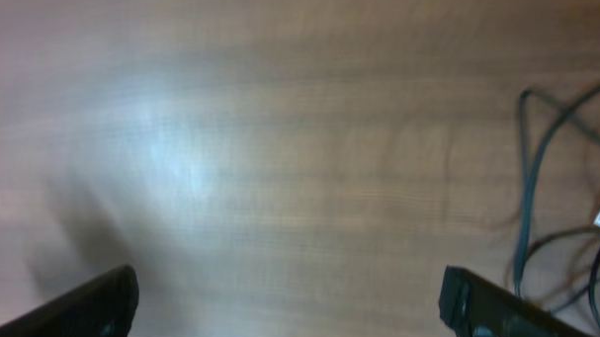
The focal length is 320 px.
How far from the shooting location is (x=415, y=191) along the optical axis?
11.98 inches

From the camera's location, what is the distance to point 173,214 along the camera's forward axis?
1.192 ft

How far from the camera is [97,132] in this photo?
39.7 centimetres

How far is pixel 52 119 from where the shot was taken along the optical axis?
1.365 ft

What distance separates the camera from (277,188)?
1.102 feet

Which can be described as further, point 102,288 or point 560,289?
point 560,289

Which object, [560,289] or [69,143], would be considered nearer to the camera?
[560,289]

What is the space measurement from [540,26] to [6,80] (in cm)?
65.1

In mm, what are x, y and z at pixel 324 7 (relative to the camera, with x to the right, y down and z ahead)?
(26, -171, 337)

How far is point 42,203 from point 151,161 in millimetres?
174

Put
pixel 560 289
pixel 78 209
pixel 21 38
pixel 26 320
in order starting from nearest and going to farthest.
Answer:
pixel 26 320 < pixel 560 289 < pixel 78 209 < pixel 21 38

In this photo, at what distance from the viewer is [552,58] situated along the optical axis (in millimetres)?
285

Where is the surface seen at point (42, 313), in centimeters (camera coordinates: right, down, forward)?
(-5.1, 2.9, 6.3)

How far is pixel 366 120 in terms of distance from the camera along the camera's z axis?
31.9 centimetres

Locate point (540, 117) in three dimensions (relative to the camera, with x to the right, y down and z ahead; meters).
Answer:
(0.212, -0.045, 0.284)

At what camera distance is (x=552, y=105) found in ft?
0.93

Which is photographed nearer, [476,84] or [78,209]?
[476,84]

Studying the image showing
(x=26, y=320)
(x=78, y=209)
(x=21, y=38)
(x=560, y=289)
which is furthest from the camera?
(x=21, y=38)

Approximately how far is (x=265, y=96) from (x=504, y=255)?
0.899ft

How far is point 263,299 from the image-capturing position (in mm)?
332

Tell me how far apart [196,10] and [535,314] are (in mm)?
415

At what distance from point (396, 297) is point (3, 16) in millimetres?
641

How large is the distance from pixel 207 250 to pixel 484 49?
344 millimetres
